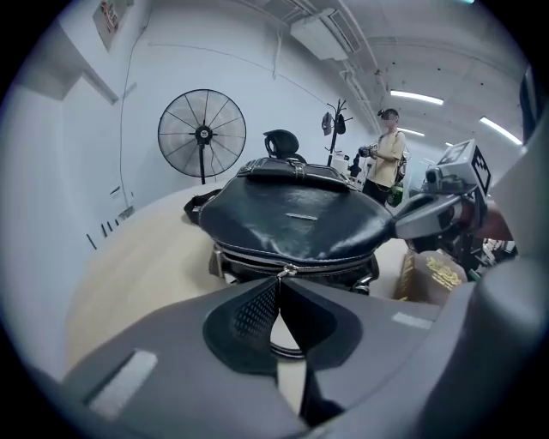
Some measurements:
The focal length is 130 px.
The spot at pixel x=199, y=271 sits 17.0 centimeters from the camera.
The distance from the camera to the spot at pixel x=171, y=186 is 104.1 centimeters.
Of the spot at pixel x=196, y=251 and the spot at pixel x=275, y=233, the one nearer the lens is the spot at pixel x=275, y=233.
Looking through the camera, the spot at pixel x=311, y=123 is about 207.9 centimeters away.
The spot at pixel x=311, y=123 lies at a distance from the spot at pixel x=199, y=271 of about 275.1 centimeters.
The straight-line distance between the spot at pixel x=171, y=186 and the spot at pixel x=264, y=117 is 143.2 centimeters.
